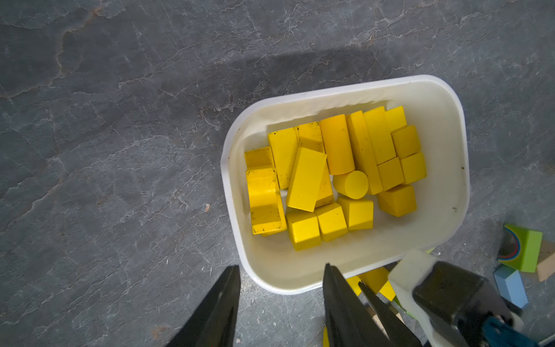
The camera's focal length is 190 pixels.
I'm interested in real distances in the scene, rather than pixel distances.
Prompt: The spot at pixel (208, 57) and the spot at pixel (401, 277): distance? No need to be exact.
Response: 26cm

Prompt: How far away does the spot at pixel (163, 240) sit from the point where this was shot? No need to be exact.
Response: 21cm

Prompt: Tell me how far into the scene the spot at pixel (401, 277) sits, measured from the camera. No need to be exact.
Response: 14cm

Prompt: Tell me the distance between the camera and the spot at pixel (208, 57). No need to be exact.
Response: 21cm

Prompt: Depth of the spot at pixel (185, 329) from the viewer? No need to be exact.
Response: 6cm

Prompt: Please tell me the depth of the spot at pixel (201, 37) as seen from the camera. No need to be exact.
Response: 21cm

